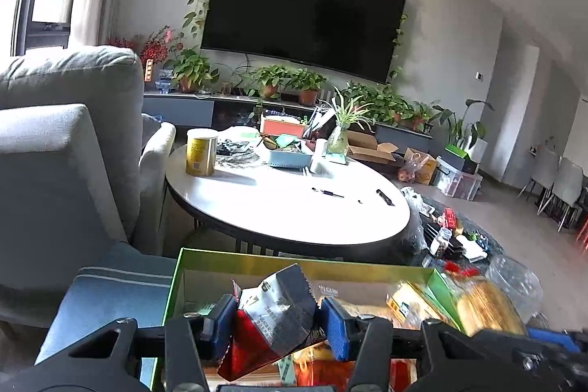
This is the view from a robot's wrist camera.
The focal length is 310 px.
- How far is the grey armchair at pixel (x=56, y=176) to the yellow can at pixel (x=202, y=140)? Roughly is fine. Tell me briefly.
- roughly 508 millimeters
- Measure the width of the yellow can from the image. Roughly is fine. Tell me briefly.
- Best guess: 78 millimeters.
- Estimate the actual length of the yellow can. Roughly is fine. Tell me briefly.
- 129 millimeters or so.
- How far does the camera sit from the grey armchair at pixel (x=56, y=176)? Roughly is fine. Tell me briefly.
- It's roughly 265 millimeters from the lens.
